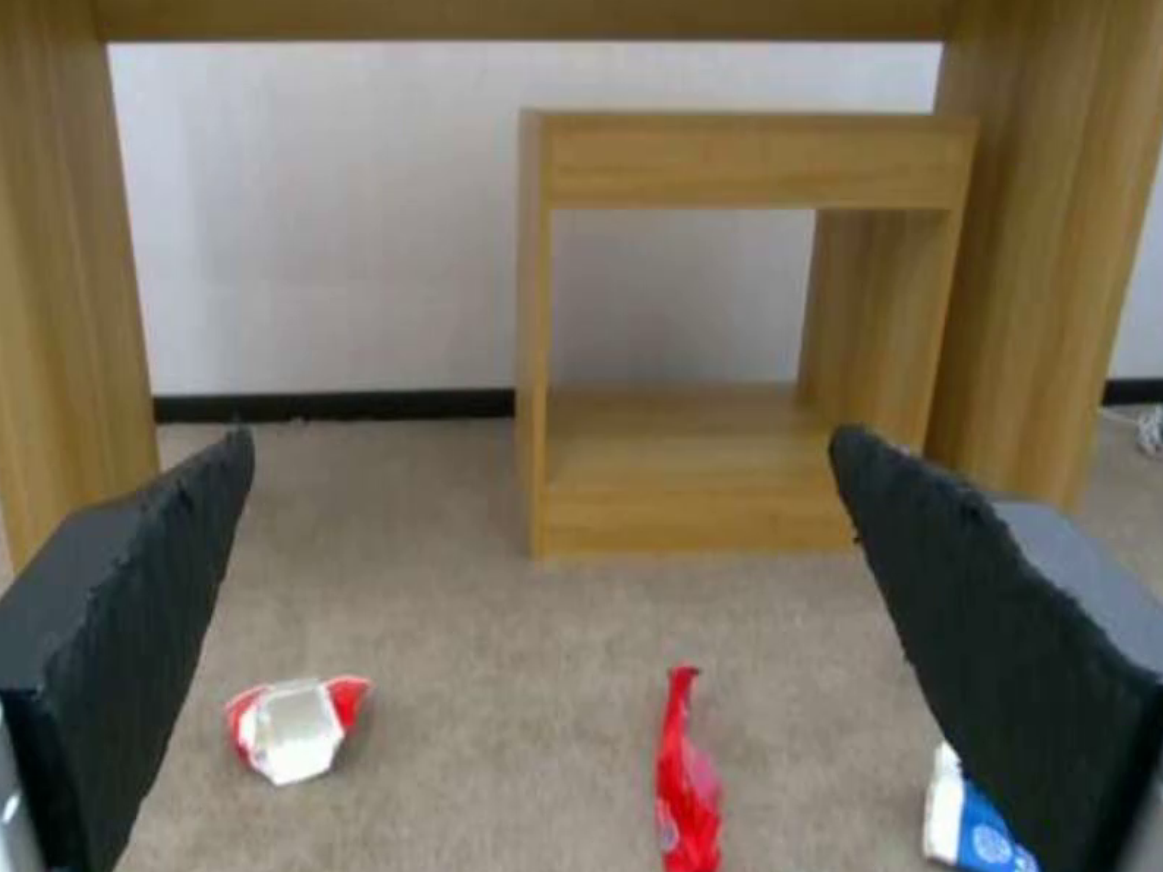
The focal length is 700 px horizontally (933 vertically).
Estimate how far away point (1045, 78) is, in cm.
88.7
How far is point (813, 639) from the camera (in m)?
0.89
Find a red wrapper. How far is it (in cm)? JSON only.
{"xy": [686, 780], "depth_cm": 67.4}
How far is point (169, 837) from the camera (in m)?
0.66
